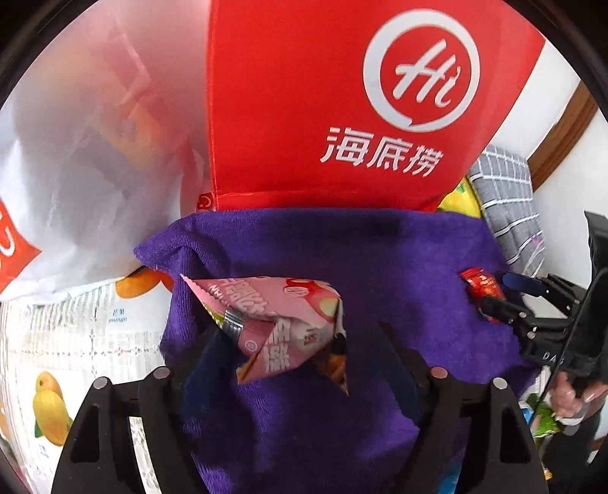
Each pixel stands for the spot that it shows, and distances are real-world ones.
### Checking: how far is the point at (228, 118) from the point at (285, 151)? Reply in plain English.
The vector from the point at (228, 118) to the point at (285, 151) has a length of 4.0 cm.

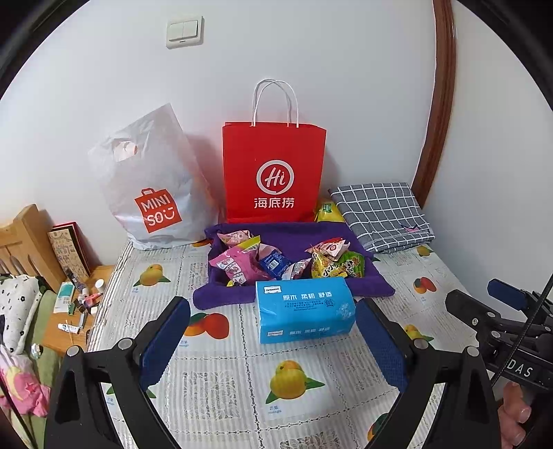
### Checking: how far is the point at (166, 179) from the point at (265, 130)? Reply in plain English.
The vector from the point at (166, 179) to the point at (265, 130) has a length of 22.3 cm.

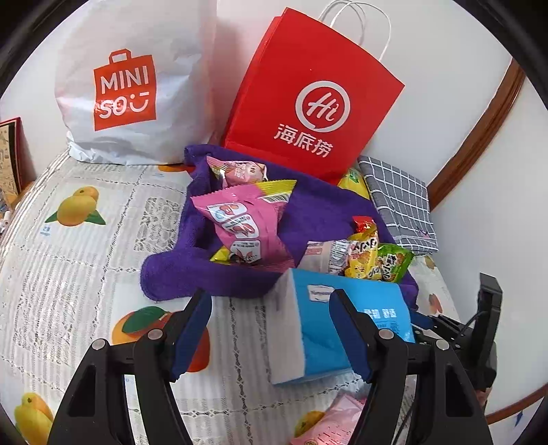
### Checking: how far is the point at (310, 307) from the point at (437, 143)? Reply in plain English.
The vector from the point at (310, 307) to the point at (437, 143) has a length of 65.0 cm.

